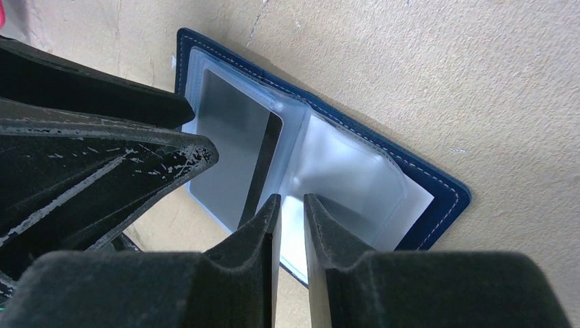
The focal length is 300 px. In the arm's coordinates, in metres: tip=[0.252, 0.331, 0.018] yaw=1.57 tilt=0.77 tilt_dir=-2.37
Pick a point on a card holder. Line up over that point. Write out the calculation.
Card holder: pixel (297, 149)
Going straight down, the gripper lands at: (293, 198)
Offset right in the image ≈ 0.003 m
Offset up in the image ≈ 0.026 m
Image right, in the arm's axes = (cos(yaw), sin(yaw)) = (cos(1.57), sin(1.57)) = (0.001, 1.000)
Image up, in the arm's axes = (-sin(yaw), cos(yaw)) = (-1.000, 0.001)
Move = offset right × image right + offset up × image up = 0.003 × (0.001, 1.000) + 0.026 × (-1.000, 0.001) = (-0.026, 0.003) m
New position = tip + move = (0.252, 0.331) + (-0.026, 0.003) = (0.226, 0.334) m
Length of the move = √((-0.026)² + 0.003²) = 0.026 m
Lined up before the move (within 0.02 m)? 0.026 ≥ 0.02, so no
